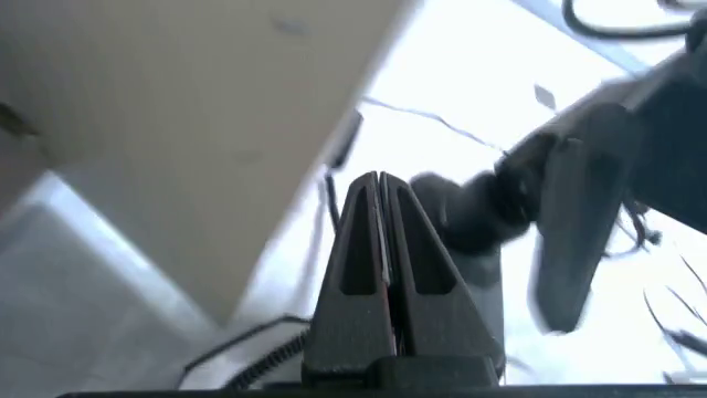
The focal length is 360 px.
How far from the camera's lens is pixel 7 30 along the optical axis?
1.162ft

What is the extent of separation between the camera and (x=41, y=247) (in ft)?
2.038

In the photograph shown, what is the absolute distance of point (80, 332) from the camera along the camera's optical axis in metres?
0.598

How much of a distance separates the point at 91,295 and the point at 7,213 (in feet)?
0.648

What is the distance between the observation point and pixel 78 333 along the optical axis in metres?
0.596

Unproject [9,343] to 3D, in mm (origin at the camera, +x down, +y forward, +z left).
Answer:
(218, 554, 536)

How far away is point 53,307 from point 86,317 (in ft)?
0.170

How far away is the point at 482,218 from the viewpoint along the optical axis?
340 millimetres

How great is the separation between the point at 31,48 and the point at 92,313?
446 mm

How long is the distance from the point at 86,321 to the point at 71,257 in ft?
0.392

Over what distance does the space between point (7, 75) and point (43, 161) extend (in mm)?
190

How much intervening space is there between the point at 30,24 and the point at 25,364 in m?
0.509

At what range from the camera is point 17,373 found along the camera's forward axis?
0.543 m

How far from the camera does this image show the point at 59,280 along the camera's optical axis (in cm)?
61.4

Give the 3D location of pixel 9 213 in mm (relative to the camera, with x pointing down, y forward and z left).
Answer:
(19, 613, 594)

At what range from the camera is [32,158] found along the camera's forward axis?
0.544 metres

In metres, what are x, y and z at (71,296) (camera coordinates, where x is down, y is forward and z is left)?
(0.162, 0.612, 0.487)

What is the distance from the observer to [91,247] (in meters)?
0.665
